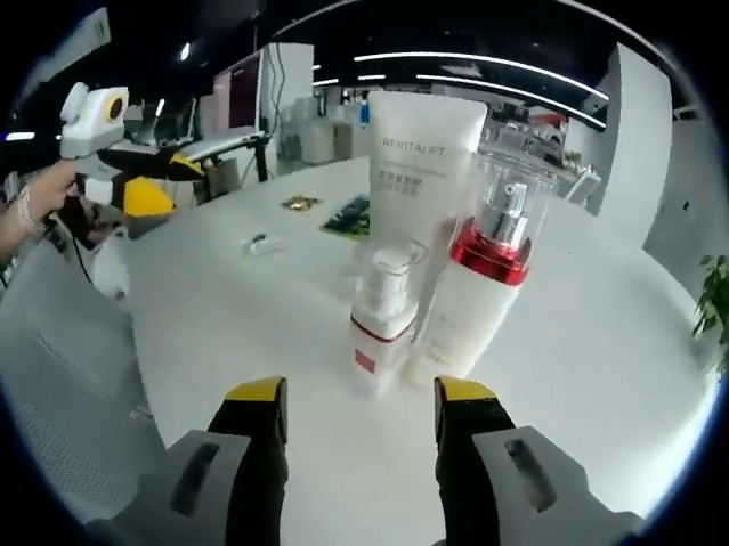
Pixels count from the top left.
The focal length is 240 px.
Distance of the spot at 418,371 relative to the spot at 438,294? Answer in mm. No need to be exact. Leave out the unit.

71

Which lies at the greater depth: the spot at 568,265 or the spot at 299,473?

spot at 568,265

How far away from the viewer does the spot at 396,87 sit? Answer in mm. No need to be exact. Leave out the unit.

3947

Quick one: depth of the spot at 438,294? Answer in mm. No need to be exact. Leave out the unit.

121

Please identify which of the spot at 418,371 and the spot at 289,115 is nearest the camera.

spot at 418,371

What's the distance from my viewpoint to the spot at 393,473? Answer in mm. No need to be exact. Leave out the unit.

118

